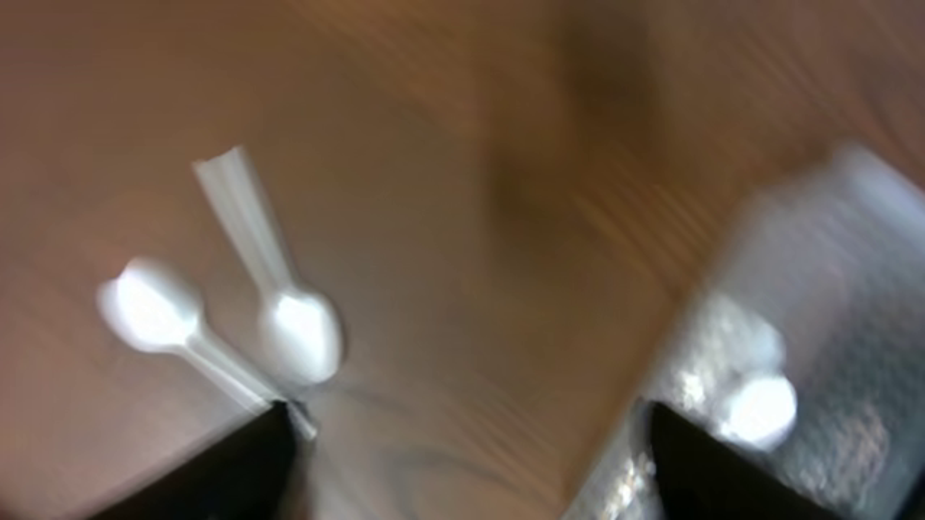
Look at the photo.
Only counting the approach direction, the white plastic spoon seen at column 299, row 325 is forward of the fingertip plane by 199 mm.
To bring the tool in line with the white handle seen at column 226, row 174, nudge it left.
Measured along the approach axis, the fingertips are short of the white handle seen at column 226, row 174 by 243 mm.
The lateral shift required before the jaws line up with the white plastic spoon seen at column 299, row 325 is 114 mm left.
